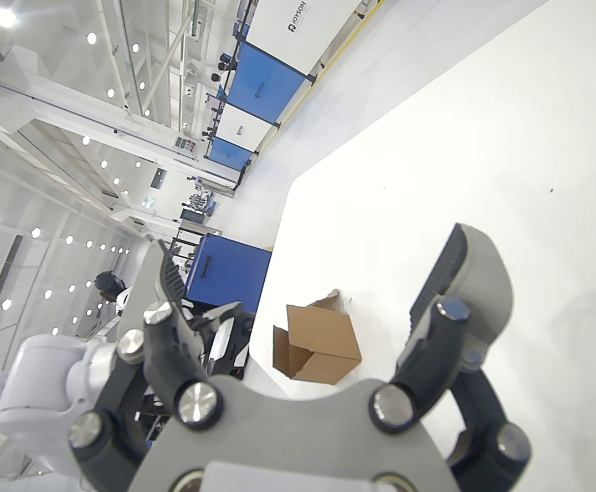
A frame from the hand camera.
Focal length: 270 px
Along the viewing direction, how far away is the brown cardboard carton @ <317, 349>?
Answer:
39.0 centimetres
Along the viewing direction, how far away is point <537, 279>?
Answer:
24.2 centimetres
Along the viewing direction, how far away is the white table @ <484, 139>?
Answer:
32.8 centimetres
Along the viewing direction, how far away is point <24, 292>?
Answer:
461.1 centimetres
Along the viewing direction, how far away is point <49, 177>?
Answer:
432.6 centimetres
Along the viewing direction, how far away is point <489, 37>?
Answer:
115.8 centimetres
